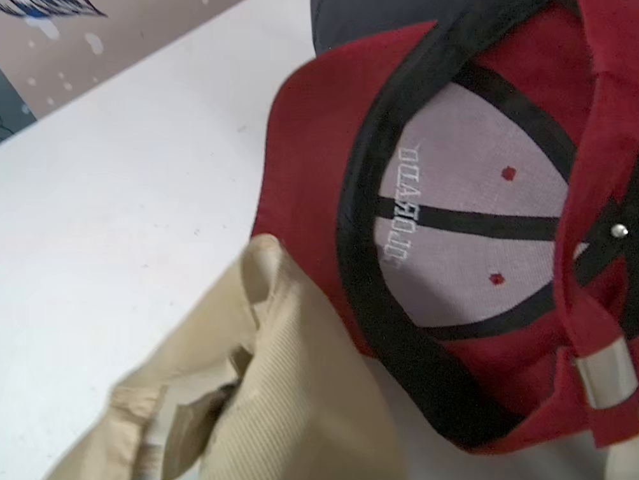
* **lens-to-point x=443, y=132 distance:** 29.3 centimetres
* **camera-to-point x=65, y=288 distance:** 31.8 centimetres
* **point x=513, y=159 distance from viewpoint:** 29.6 centimetres
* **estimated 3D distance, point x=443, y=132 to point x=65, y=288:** 30.1 centimetres
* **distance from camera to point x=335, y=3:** 28.3 centimetres
